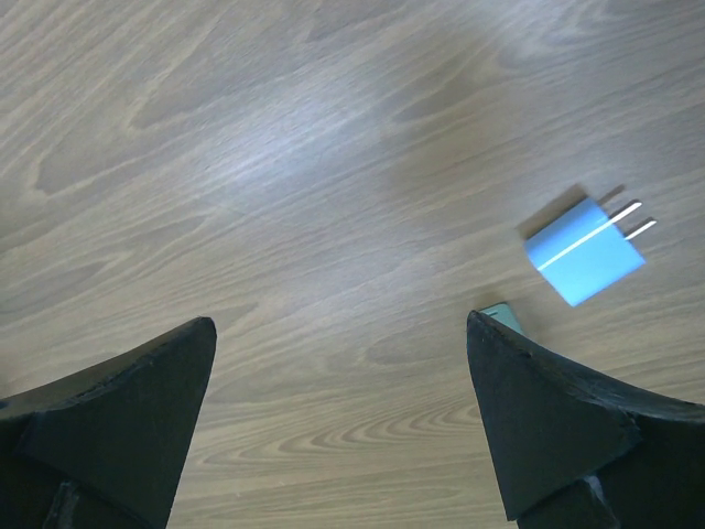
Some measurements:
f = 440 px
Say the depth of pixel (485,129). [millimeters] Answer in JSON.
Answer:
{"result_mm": 232}
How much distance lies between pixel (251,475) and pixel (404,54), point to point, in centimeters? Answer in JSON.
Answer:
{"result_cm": 37}
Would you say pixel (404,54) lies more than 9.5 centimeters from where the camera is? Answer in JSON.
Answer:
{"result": true}
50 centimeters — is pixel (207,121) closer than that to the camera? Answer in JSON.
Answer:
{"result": true}
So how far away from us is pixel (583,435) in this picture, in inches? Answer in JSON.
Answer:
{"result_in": 3}
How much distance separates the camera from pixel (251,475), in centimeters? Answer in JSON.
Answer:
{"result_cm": 40}
